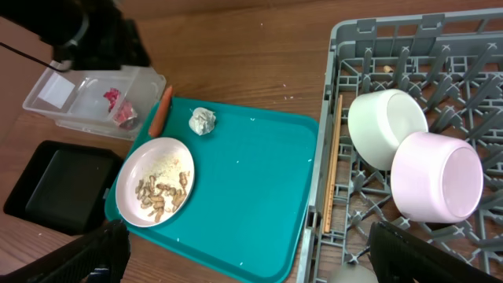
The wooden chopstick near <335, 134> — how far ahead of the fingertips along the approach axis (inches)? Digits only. 13.2
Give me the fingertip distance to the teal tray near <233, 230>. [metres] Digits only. 0.372
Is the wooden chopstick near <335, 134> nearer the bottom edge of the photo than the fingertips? no
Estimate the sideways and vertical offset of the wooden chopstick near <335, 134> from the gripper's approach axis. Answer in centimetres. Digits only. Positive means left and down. [-14.8, 10.2]
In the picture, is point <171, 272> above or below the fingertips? below
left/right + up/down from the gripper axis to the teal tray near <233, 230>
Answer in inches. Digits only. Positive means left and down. [1.2, 10.1]
